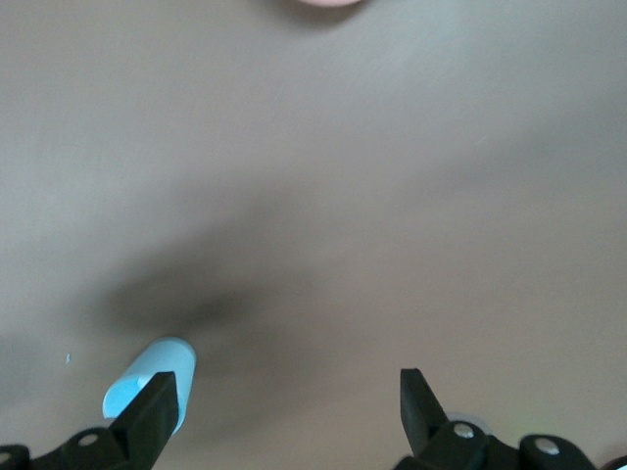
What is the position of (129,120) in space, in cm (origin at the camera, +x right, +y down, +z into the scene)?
(-18.0, -11.2, 36.3)

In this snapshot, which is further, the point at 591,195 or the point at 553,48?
the point at 591,195

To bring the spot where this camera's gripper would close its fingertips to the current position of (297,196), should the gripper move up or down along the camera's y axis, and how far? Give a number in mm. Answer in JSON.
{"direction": "up", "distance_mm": 101}

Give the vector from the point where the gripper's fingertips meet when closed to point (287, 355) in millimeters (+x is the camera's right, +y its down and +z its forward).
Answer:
(-23, 82, 285)

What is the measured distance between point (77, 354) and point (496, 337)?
494 mm

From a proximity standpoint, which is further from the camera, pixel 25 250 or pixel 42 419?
pixel 42 419

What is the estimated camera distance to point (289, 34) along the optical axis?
34.3 centimetres

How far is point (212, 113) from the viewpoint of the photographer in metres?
0.363

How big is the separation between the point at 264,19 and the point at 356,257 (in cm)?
24.7

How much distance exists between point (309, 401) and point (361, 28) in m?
0.419

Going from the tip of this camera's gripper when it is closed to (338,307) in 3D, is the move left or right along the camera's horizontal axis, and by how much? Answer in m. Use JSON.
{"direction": "right", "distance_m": 0.037}

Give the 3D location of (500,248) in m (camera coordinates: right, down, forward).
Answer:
(0.203, 0.013, 0.415)

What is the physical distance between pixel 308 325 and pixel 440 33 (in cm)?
32.8

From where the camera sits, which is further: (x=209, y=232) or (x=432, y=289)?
(x=432, y=289)

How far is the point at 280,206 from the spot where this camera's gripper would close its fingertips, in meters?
0.248

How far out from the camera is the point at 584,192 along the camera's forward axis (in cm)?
39.8

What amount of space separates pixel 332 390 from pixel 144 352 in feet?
0.738

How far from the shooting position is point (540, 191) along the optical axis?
39.7 cm

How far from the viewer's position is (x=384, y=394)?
0.470 metres

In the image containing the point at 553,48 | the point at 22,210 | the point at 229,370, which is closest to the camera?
the point at 553,48

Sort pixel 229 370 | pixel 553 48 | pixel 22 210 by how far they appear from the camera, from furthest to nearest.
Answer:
pixel 229 370, pixel 22 210, pixel 553 48

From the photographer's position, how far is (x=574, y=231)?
0.411m

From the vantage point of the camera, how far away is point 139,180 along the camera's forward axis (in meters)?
0.381

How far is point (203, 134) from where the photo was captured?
14.54 inches

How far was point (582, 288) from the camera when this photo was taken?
1.422ft

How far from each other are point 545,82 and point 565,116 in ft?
0.133

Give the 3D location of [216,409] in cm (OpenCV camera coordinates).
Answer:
(-12.4, 21.6, 46.9)
